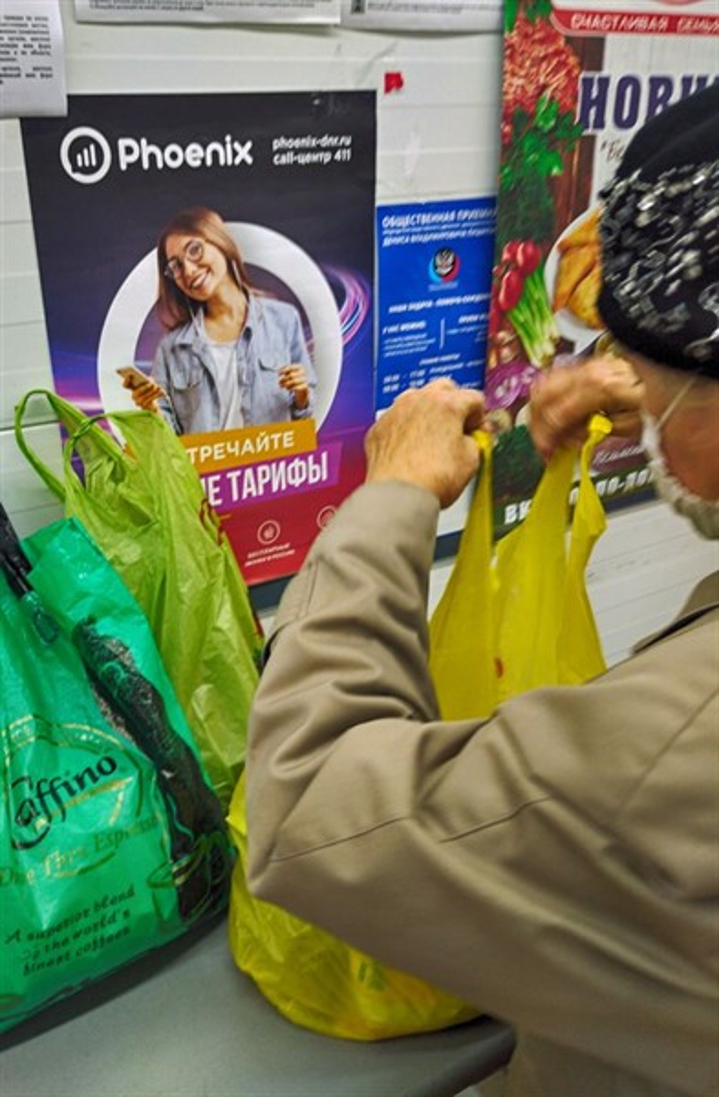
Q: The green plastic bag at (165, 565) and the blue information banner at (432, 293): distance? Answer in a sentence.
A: Going straight from the green plastic bag at (165, 565) to the blue information banner at (432, 293) covers 0.45 meters.
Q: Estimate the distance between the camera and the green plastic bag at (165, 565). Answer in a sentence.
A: The z-distance from the camera to the green plastic bag at (165, 565) is 1.38 meters.
